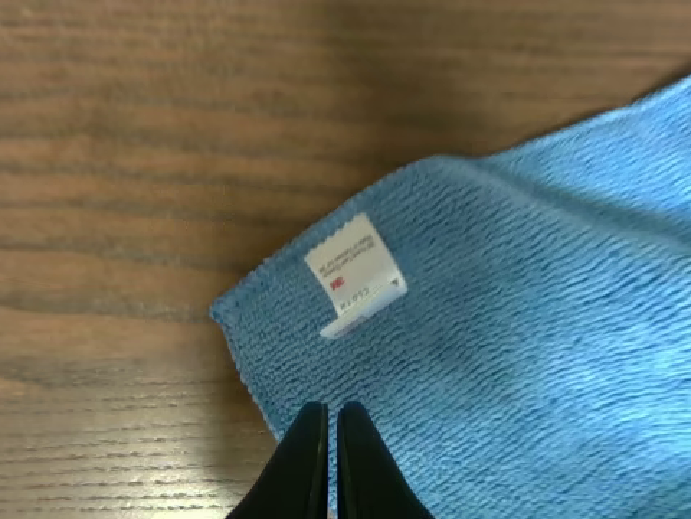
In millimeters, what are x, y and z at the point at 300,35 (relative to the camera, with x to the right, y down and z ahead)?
(-14, -66, 138)

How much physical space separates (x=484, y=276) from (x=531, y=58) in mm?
72

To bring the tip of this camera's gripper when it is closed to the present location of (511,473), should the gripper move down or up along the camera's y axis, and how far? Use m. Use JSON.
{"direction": "down", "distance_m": 0.024}

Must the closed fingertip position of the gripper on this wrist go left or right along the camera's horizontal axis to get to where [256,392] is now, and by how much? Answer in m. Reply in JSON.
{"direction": "left", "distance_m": 0.019}

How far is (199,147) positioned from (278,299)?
49 millimetres

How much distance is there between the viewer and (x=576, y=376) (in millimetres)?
124

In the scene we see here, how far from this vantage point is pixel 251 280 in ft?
0.41

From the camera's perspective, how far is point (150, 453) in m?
0.12

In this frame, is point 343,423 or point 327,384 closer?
point 343,423

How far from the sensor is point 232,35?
135 mm

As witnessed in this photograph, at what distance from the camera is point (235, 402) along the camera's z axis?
0.412 ft

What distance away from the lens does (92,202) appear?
126 millimetres

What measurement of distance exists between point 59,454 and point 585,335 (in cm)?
14.1

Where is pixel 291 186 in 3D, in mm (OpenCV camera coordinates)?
(-15, -21, 133)

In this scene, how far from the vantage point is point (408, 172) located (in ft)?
0.44

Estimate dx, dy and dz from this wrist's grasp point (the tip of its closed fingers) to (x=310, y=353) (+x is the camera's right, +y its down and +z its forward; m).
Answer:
(-0.006, -0.009, 0.029)

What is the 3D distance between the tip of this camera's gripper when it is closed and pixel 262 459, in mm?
41

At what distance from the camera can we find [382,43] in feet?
0.46

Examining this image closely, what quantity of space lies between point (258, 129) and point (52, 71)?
6.0cm

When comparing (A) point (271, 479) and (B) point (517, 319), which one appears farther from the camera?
(B) point (517, 319)

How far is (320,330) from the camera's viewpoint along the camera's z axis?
124 millimetres

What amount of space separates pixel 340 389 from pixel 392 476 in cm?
6.1

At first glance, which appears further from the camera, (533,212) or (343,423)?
(533,212)

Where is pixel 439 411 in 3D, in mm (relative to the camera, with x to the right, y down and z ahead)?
(25, 41, 125)

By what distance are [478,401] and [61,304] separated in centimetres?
11.5
